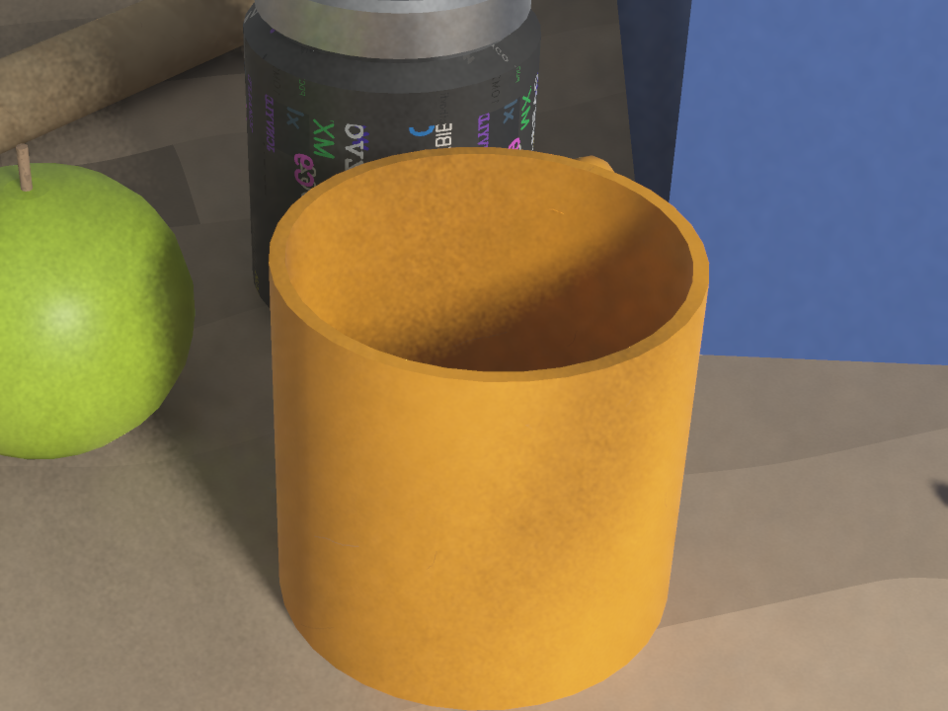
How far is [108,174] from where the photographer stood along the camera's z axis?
1.712ft

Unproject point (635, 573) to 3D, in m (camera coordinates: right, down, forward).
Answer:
(0.031, 0.042, 0.353)

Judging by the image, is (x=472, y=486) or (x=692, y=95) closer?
(x=472, y=486)

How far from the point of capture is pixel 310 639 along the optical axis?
1.207ft

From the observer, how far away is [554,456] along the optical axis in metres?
0.32

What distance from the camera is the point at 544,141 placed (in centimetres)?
54.7

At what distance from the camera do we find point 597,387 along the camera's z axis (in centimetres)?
31.7

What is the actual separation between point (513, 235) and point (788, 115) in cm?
7.8

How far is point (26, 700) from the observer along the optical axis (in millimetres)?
354

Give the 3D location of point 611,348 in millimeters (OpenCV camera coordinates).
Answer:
(29, -2, 389)

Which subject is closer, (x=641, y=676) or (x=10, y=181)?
(x=641, y=676)

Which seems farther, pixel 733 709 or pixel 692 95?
pixel 692 95

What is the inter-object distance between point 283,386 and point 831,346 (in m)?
0.17

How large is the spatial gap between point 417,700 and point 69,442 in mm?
98

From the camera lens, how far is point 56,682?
1.175 feet

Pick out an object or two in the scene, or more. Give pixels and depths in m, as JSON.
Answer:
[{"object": "mug", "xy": [473, 473], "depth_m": 0.322}]

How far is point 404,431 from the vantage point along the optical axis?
0.32 meters

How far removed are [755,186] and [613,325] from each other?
67mm
